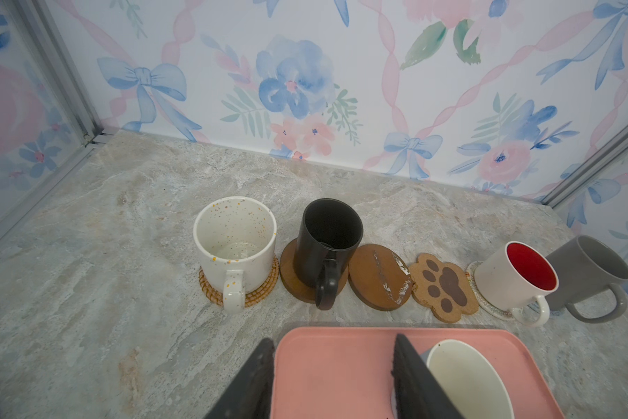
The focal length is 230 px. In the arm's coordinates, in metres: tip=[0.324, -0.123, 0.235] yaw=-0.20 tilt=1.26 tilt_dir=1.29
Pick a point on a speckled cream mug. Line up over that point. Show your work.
Speckled cream mug: pixel (235, 243)
Spot straight below the gripper: (280, 417)
Offset right in the image: about -0.096 m
Offset up in the image: about 0.185 m
Image right, in the arm's axes = (cos(yaw), sin(yaw)) = (cos(-0.20), sin(-0.20)) = (0.980, -0.199)
Image up, in the arm's axes = (-sin(yaw), cos(yaw)) = (0.199, 0.980)
Move = offset right * image right + offset up * image up = -0.096 * (0.980, -0.199) + 0.185 * (0.199, 0.980) = (-0.057, 0.200) m
Target = tip + move = (0.324, -0.123) + (-0.057, 0.200) = (0.267, 0.077) m
Length of the move = sqrt((-0.057)^2 + 0.200^2) = 0.208 m
Lined up to begin with (within 0.02 m)? 0.208 >= 0.02, so no
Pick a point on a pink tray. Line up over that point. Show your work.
Pink tray: pixel (344, 362)
Spot straight below the gripper: (280, 417)
Offset right in the image: about 0.071 m
Offset up in the image: about 0.052 m
Image right, in the arm's axes = (cos(yaw), sin(yaw)) = (cos(-0.20), sin(-0.20)) = (0.980, -0.199)
Image up, in the arm's axes = (-sin(yaw), cos(yaw)) = (0.199, 0.980)
Move = offset right * image right + offset up * image up = 0.071 * (0.980, -0.199) + 0.052 * (0.199, 0.980) = (0.080, 0.037) m
Target = tip + move = (0.324, -0.123) + (0.080, 0.037) = (0.404, -0.086) m
Length of the move = sqrt(0.080^2 + 0.037^2) = 0.088 m
Lined up to begin with (within 0.02 m)? 0.088 >= 0.02, so no
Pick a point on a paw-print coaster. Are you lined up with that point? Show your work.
Paw-print coaster: pixel (443, 288)
Spot straight below the gripper: (280, 417)
Offset right in the image: about 0.252 m
Offset up in the image: about 0.166 m
Image right, in the arm's axes = (cos(yaw), sin(yaw)) = (cos(-0.20), sin(-0.20)) = (0.980, -0.199)
Image up, in the arm's axes = (-sin(yaw), cos(yaw)) = (0.199, 0.980)
Move = offset right * image right + offset up * image up = 0.252 * (0.980, -0.199) + 0.166 * (0.199, 0.980) = (0.280, 0.113) m
Target = tip + move = (0.324, -0.123) + (0.280, 0.113) = (0.604, -0.010) m
Length of the move = sqrt(0.280^2 + 0.113^2) = 0.302 m
Lined up (within 0.02 m)? 0.302 >= 0.02, so no
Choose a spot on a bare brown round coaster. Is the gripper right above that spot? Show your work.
Bare brown round coaster: pixel (377, 276)
Spot straight below the gripper: (280, 417)
Offset right in the image: about 0.128 m
Offset up in the image: about 0.168 m
Image right, in the arm's axes = (cos(yaw), sin(yaw)) = (cos(-0.20), sin(-0.20)) = (0.980, -0.199)
Image up, in the arm's axes = (-sin(yaw), cos(yaw)) = (0.199, 0.980)
Move = offset right * image right + offset up * image up = 0.128 * (0.980, -0.199) + 0.168 * (0.199, 0.980) = (0.159, 0.139) m
Target = tip + move = (0.324, -0.123) + (0.159, 0.139) = (0.483, 0.016) m
Length of the move = sqrt(0.159^2 + 0.139^2) = 0.211 m
Lined up (within 0.02 m)? 0.211 >= 0.02, so no
